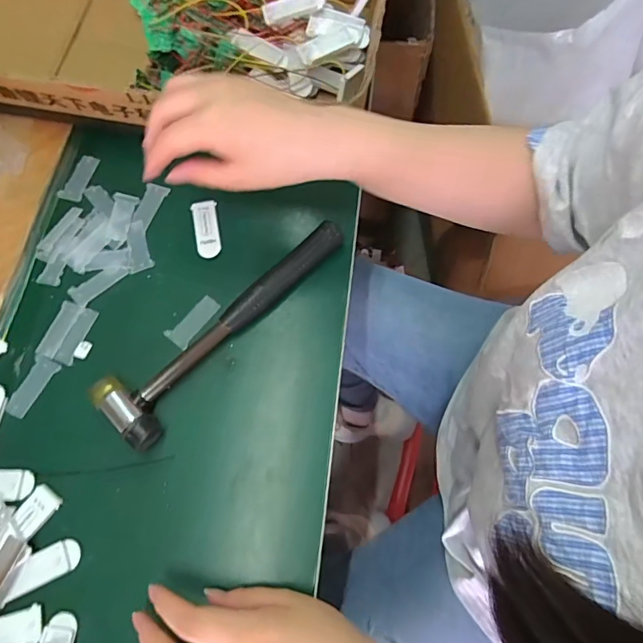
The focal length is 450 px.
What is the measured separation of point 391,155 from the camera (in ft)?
1.052

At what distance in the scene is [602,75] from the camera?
0.726m

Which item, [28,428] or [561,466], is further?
[28,428]

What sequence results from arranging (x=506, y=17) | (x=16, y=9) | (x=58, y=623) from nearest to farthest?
(x=58, y=623) < (x=16, y=9) < (x=506, y=17)

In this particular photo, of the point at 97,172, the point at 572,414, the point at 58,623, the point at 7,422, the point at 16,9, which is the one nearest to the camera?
the point at 572,414

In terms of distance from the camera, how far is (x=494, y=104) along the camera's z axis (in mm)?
778

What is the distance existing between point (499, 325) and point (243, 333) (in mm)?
346

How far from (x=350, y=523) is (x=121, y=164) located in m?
0.687

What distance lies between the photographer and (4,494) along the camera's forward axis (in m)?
0.324

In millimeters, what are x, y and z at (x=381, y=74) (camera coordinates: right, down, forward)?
(107, -445, 813)

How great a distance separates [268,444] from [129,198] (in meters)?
0.257

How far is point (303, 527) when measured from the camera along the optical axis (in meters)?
0.319

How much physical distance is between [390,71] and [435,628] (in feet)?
2.716

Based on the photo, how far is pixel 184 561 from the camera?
31.6 cm

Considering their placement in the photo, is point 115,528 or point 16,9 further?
point 16,9

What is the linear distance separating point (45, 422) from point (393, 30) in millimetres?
874

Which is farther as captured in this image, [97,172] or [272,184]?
[97,172]

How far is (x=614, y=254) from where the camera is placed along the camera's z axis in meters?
0.249

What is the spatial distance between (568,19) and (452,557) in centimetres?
104.1

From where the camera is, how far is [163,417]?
0.349 metres

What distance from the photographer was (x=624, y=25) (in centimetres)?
67.9

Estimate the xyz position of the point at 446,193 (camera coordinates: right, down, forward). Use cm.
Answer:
(9.4, -9.7, 34.2)

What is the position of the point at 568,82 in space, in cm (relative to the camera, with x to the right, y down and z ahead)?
(40.2, -38.8, 73.6)
